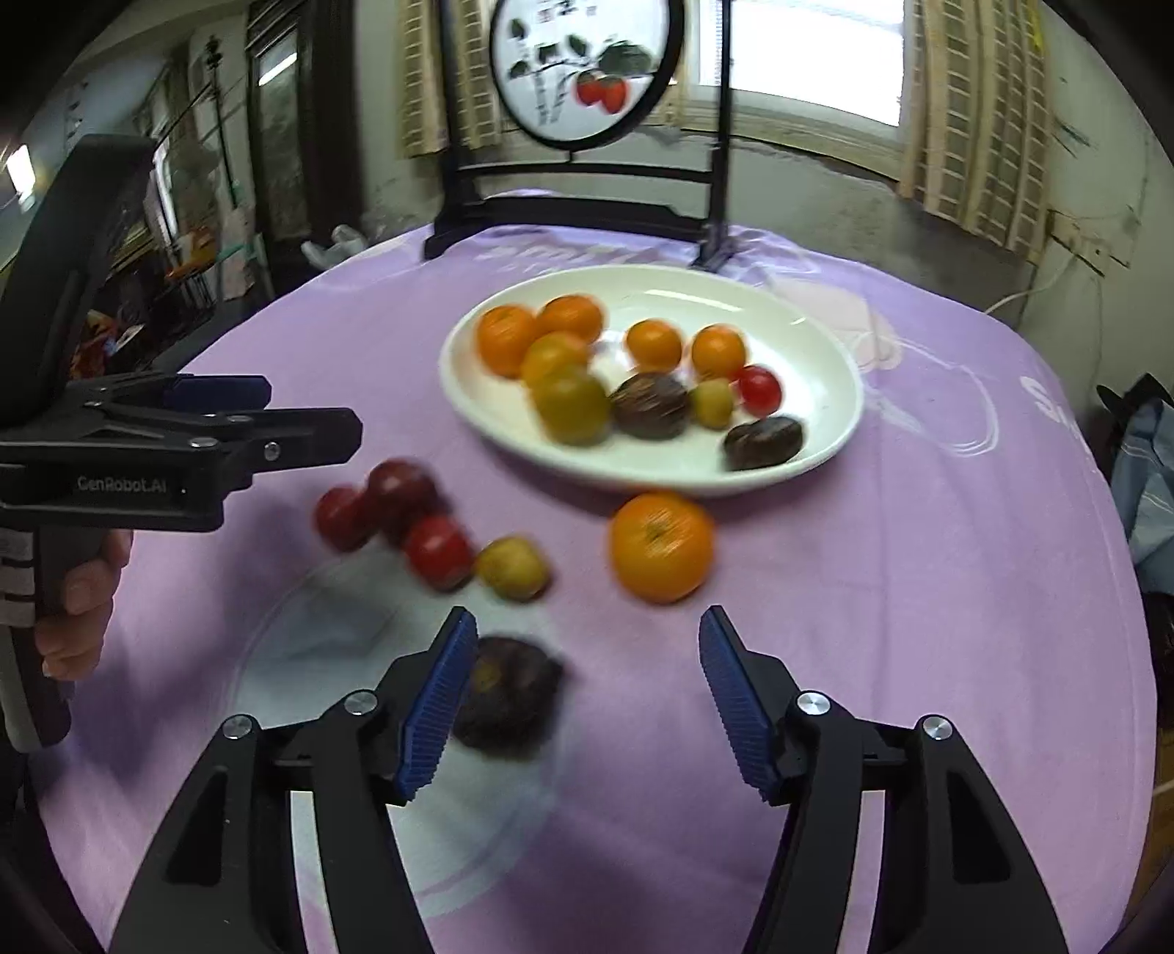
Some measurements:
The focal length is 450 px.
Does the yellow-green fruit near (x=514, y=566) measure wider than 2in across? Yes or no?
no
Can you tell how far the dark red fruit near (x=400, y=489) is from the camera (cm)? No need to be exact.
18cm
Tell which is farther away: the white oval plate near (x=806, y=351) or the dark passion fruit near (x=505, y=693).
the white oval plate
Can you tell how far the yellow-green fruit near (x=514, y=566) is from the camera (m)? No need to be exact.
0.17m
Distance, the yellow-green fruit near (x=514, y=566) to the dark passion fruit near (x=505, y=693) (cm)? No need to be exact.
5cm
